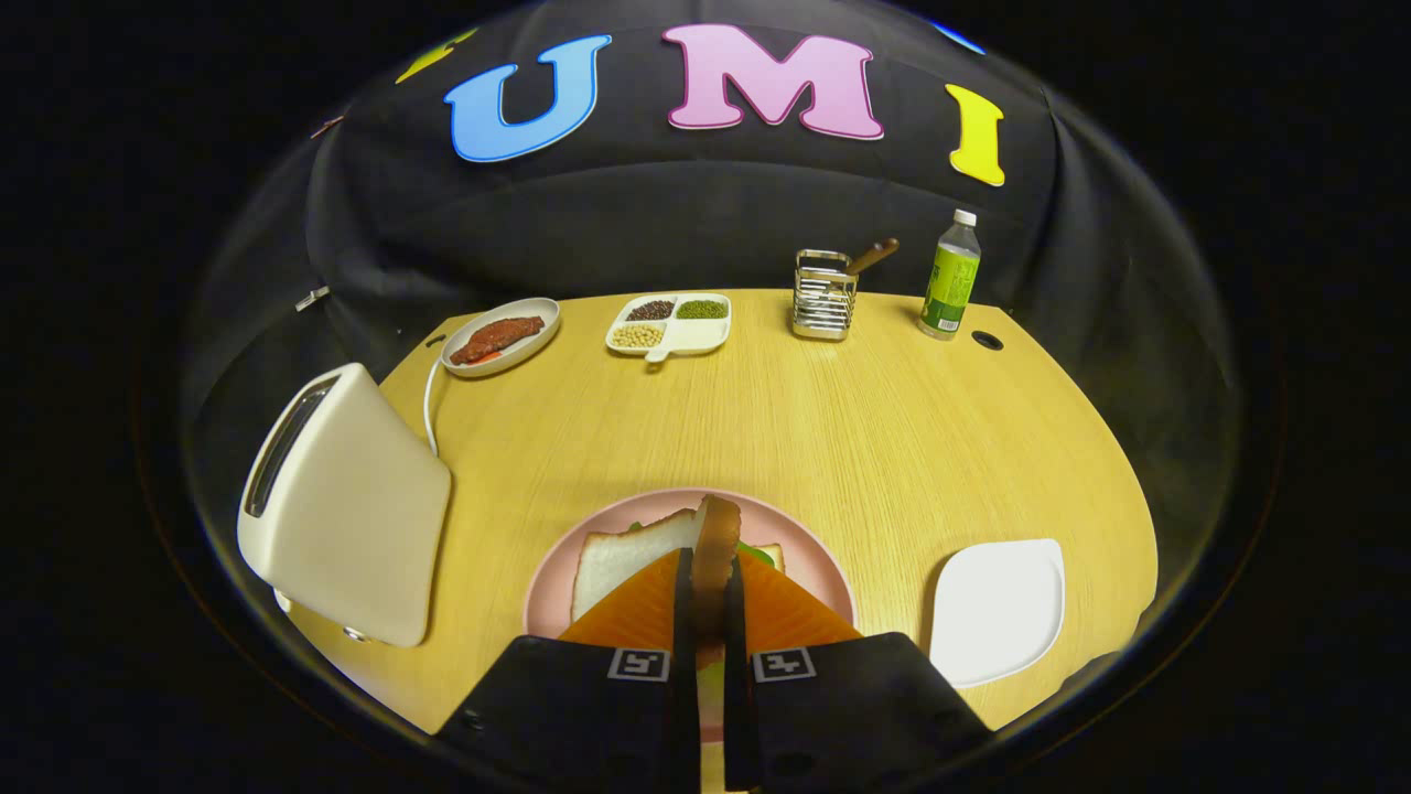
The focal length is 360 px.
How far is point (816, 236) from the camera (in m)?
0.524
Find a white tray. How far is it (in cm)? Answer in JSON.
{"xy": [692, 338], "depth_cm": 41.4}
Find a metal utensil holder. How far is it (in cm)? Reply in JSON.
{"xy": [825, 288], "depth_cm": 39.0}
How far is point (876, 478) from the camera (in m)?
0.270
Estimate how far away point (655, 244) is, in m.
0.536
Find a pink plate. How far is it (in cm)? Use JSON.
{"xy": [766, 527], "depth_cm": 22.3}
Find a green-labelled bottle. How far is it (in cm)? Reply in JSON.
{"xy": [957, 246], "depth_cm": 32.9}
